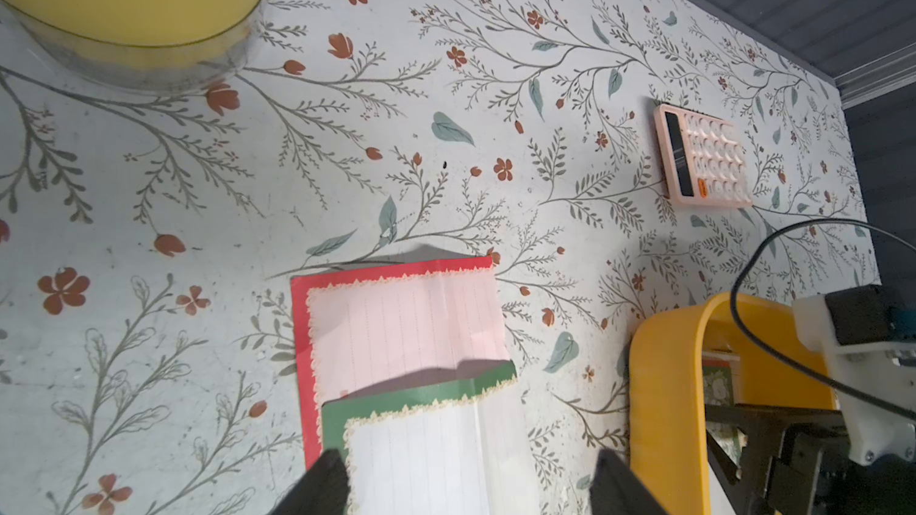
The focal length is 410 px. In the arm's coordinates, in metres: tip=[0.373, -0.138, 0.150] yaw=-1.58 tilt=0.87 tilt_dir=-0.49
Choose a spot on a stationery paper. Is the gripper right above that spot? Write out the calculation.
Stationery paper: at (388, 322)
Going straight down, the gripper lands at: (341, 413)
Gap right in the image ≈ 0.022 m
Gap up in the image ≈ 0.042 m
Image right, in the arm's axes = (cos(yaw), sin(yaw)) = (cos(-1.58), sin(-1.58)) = (-0.009, -1.000)
Image up, in the arm's axes = (-sin(yaw), cos(yaw)) = (1.000, -0.009)
Move = gap right × image right + gap up × image up = 0.022 × (-0.009, -1.000) + 0.042 × (1.000, -0.009) = (0.042, -0.022) m
Goal = tip + move = (0.373, -0.138) + (0.042, -0.022) = (0.415, -0.160) m
Length of the move = √(0.042² + (-0.022)²) = 0.047 m
Lined up (within 0.02 m)? 0.047 ≥ 0.02, so no
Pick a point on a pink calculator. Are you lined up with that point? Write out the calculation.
Pink calculator: at (701, 144)
Going straight down, the gripper lands at: (341, 413)
Gap right in the image ≈ 0.304 m
Gap up in the image ≈ 0.204 m
Image right, in the arm's axes = (cos(yaw), sin(yaw)) = (cos(-1.58), sin(-1.58)) = (-0.009, -1.000)
Image up, in the arm's axes = (-sin(yaw), cos(yaw)) = (1.000, -0.009)
Move = gap right × image right + gap up × image up = 0.304 × (-0.009, -1.000) + 0.204 × (1.000, -0.009) = (0.201, -0.306) m
Goal = tip + move = (0.373, -0.138) + (0.201, -0.306) = (0.574, -0.444) m
Length of the move = √(0.201² + (-0.306)²) = 0.366 m
Lined up (within 0.02 m)? 0.366 ≥ 0.02, so no
